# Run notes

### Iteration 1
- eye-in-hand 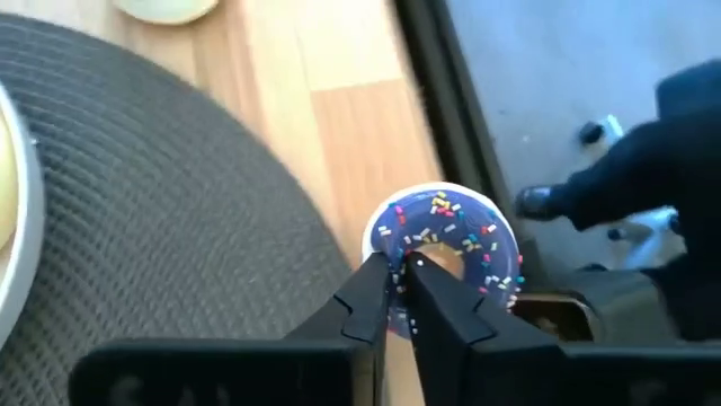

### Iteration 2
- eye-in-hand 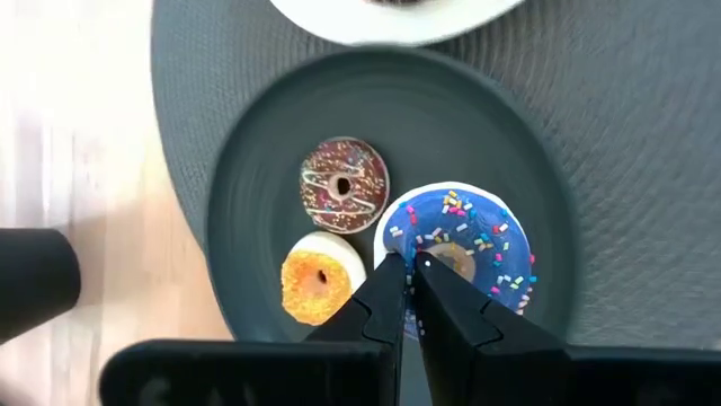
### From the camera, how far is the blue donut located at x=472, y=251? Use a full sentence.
From where the picture was taken, the blue donut located at x=472, y=251 is about 10.6 cm away.

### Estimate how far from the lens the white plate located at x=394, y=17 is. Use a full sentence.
The camera's distance to the white plate located at x=394, y=17 comes out to 16.6 cm.

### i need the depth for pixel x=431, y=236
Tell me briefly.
Pixel x=431, y=236 sits 10.7 cm from the camera.

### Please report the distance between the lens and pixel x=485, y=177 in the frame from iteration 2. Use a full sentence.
Pixel x=485, y=177 in the frame from iteration 2 appears at a camera distance of 16.7 cm.

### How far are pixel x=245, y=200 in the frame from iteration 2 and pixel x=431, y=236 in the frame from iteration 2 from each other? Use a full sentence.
From pixel x=245, y=200 in the frame from iteration 2 to pixel x=431, y=236 in the frame from iteration 2 it is 14.2 cm.

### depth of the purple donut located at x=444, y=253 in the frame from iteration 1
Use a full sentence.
In camera coordinates, the purple donut located at x=444, y=253 in the frame from iteration 1 has a depth of 10.6 cm.

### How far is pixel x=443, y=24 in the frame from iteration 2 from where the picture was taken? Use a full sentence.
Pixel x=443, y=24 in the frame from iteration 2 is at a depth of 15.4 cm.

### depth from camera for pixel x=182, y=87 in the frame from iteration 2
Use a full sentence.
By my estimate, pixel x=182, y=87 in the frame from iteration 2 is 24.7 cm from the camera.

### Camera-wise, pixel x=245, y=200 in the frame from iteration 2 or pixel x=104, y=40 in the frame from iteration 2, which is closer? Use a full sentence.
Weighing pixel x=245, y=200 in the frame from iteration 2 against pixel x=104, y=40 in the frame from iteration 2 for camera distance, the nearer is pixel x=245, y=200 in the frame from iteration 2.

